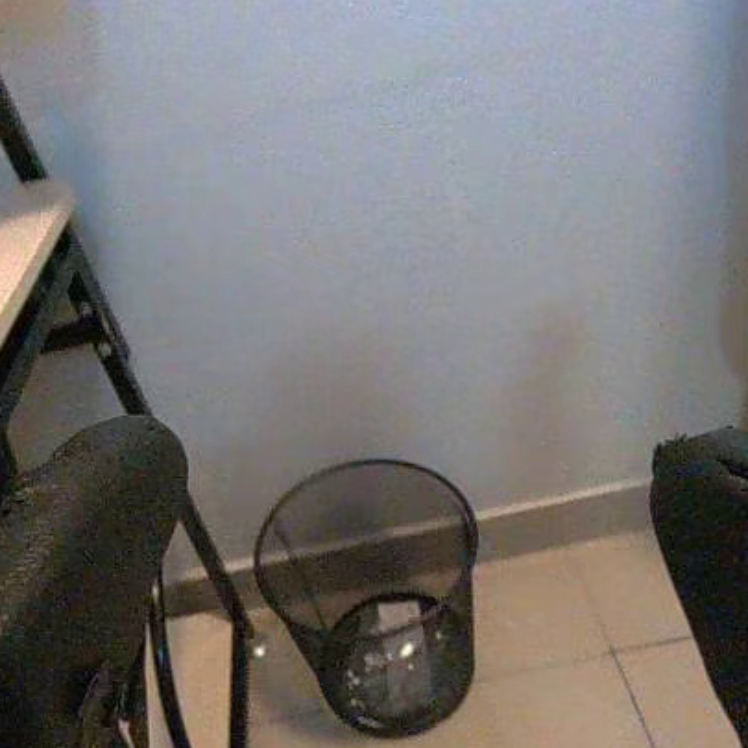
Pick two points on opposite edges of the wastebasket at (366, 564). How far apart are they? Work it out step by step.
Physical size: about 33.3 cm
Edge pixels: (366, 460), (366, 732)
Size in pixels = 732 - 460 = 272 px
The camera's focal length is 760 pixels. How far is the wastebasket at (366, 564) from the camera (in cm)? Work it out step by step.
Distance = focal length * physical size / size in pixels = 760 * 33.3 / 272 = 93.0 cm
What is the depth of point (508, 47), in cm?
69.3
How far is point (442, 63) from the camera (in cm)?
69.7
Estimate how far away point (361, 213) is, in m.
0.78
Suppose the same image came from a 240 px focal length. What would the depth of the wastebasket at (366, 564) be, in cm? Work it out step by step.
Distance = focal length * physical size / size in pixels = 240 * 33.3 / 272 = 29.4 cm
